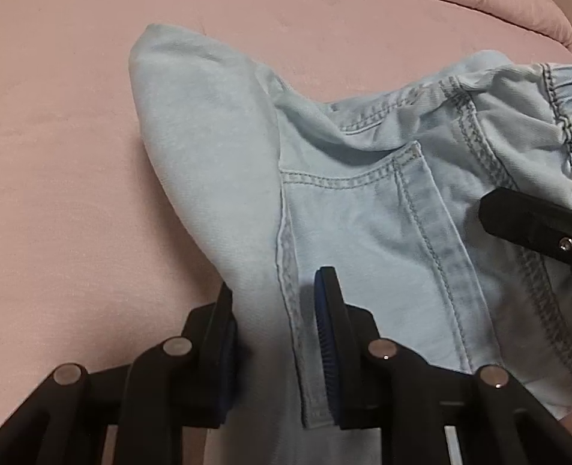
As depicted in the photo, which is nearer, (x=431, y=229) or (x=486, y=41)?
(x=431, y=229)

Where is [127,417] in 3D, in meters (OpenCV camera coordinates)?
(-0.029, 0.035, 0.058)

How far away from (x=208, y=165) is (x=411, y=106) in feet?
0.316

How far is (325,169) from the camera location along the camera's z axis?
0.161m

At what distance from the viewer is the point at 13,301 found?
140 millimetres

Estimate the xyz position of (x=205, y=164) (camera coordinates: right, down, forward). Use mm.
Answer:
(-26, -22, 116)

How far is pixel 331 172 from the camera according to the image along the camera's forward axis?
161mm

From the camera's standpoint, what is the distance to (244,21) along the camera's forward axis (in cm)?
30.1

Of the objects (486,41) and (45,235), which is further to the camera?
(486,41)

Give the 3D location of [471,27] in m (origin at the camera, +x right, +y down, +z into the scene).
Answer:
(0.267, -0.283, 0.420)

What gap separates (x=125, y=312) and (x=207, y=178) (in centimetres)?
7.9

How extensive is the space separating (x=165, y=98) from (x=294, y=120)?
0.063 m

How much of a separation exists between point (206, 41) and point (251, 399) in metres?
0.130

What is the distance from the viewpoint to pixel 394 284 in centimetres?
14.7

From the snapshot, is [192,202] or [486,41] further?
[486,41]

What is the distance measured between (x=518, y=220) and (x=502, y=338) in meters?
0.053

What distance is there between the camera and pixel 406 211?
6.07 inches

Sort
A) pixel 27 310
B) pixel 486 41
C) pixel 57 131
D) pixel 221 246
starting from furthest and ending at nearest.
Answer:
1. pixel 486 41
2. pixel 57 131
3. pixel 27 310
4. pixel 221 246

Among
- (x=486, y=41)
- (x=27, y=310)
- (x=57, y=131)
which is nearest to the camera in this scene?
(x=27, y=310)

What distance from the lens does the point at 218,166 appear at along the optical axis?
11.7 cm

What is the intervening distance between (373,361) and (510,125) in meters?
0.116

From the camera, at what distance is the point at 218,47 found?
13.2 centimetres

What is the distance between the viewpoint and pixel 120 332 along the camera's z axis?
14.6 cm
